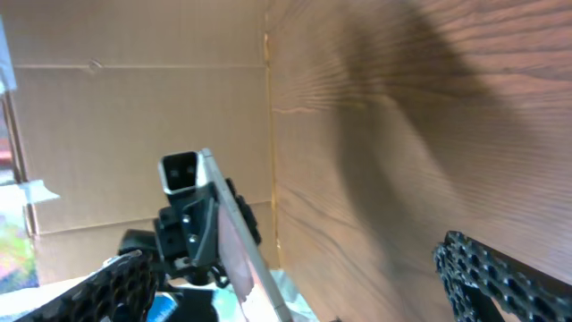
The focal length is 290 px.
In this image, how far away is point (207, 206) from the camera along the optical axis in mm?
237

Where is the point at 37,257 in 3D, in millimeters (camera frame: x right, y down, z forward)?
(-576, 229, 675)

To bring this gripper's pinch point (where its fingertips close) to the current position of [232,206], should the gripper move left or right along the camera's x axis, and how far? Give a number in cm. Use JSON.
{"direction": "left", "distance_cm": 3.9}

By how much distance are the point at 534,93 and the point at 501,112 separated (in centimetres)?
2.5

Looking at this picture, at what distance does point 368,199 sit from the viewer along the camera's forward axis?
0.401 m

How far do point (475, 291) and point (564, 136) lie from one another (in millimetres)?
184

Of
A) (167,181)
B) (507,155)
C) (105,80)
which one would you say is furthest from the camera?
(105,80)

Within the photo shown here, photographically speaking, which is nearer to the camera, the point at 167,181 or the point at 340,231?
the point at 167,181

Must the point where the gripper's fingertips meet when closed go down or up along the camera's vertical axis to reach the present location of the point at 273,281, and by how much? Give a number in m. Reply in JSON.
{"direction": "down", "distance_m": 0.051}

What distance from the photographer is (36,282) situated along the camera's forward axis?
0.682m

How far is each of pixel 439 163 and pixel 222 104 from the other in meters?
0.580

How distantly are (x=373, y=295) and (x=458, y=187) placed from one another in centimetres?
22.8

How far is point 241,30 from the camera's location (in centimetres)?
73.9

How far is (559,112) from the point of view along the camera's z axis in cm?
18.8

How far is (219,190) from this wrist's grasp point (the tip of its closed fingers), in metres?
0.145

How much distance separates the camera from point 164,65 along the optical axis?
696 millimetres

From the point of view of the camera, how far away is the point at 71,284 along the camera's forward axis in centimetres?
70.1

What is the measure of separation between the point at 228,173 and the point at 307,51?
393 mm

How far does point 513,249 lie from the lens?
0.733ft

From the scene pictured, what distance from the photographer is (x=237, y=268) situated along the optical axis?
0.752ft

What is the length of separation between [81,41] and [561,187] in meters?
0.825

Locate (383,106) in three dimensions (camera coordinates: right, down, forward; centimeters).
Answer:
(12.2, -6.4, 35.2)

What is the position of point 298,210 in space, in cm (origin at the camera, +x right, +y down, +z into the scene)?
(3.4, 11.7, 66.9)

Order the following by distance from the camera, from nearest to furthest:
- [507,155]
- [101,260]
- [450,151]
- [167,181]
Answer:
[507,155], [450,151], [167,181], [101,260]

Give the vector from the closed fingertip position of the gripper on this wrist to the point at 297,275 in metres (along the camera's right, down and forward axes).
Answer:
(0.035, 0.254, 0.629)

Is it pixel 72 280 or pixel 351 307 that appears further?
pixel 72 280

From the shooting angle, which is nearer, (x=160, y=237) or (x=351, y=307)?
(x=160, y=237)
